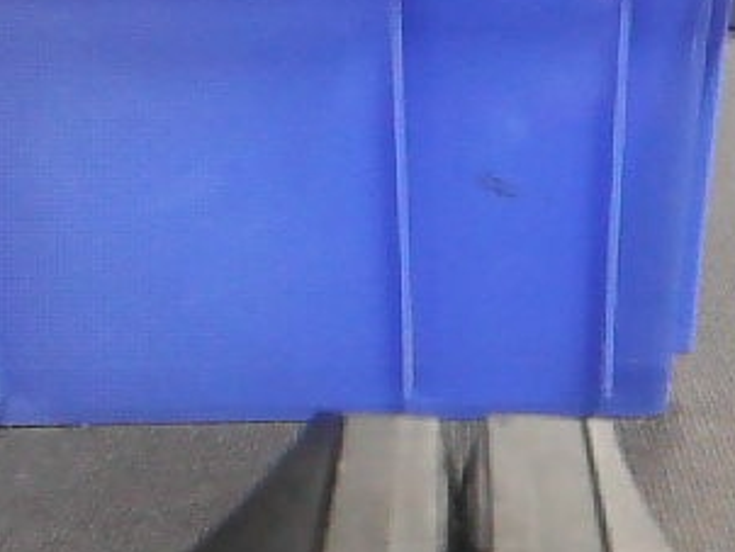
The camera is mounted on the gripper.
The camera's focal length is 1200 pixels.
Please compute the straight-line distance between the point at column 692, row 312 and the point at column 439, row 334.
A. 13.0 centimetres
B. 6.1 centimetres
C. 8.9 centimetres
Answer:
C
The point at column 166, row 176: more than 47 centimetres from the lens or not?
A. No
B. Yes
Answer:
A
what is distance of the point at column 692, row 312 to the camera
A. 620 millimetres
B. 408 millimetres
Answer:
B
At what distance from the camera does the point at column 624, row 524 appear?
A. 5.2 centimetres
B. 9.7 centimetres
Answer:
B
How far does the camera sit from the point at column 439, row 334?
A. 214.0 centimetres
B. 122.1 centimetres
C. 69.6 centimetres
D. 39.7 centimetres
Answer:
D
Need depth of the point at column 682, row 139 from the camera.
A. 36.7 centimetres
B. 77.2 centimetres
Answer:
A
